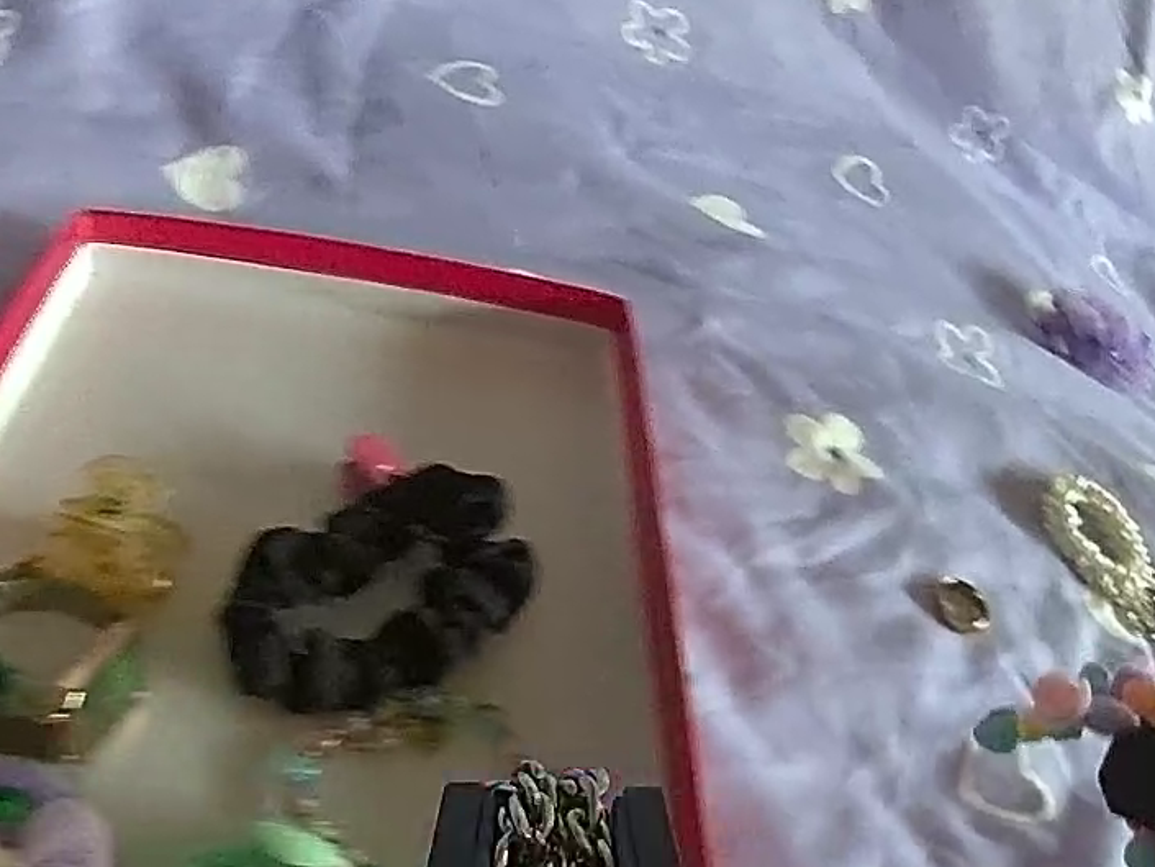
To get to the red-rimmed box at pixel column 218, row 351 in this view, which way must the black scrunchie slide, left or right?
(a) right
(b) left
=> (b)
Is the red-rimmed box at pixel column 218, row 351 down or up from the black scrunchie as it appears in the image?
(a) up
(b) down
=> (a)
